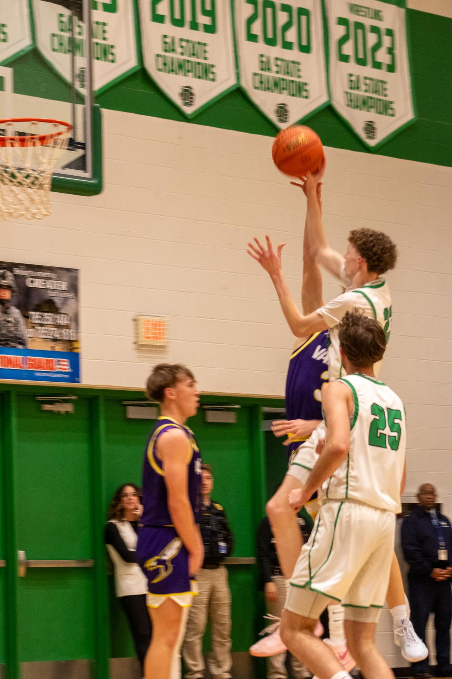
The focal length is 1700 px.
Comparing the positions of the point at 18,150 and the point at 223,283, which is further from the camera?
the point at 223,283

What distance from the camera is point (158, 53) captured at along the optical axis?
58.2ft

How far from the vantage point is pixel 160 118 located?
1783cm

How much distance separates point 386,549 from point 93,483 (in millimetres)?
8582

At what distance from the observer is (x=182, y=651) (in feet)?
51.4

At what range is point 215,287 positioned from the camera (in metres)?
17.9

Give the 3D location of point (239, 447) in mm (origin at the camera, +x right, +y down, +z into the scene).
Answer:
(143, 1129, 17781)

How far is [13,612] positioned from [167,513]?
602 cm

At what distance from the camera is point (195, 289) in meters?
17.7

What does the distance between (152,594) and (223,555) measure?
7.06 metres

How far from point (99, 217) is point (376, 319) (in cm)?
798

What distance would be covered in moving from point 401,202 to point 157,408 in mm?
4864

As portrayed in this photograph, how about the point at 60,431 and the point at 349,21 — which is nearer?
the point at 60,431

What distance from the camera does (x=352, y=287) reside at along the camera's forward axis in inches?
384

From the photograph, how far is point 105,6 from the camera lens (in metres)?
17.1

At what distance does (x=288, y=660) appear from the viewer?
16.8 m

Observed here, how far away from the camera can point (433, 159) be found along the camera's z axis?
2100 centimetres

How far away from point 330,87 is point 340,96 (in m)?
0.20

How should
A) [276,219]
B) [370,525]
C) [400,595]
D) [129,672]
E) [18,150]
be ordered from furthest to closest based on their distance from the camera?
[276,219] > [129,672] > [18,150] > [400,595] > [370,525]

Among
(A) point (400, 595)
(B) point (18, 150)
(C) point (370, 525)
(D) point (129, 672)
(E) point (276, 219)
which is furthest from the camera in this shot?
(E) point (276, 219)

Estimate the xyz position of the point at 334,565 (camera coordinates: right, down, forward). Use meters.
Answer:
(0.49, 1.01, 7.61)

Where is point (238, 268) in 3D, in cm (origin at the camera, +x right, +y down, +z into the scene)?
(14, -76, 1820)

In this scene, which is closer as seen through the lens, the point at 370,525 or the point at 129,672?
the point at 370,525
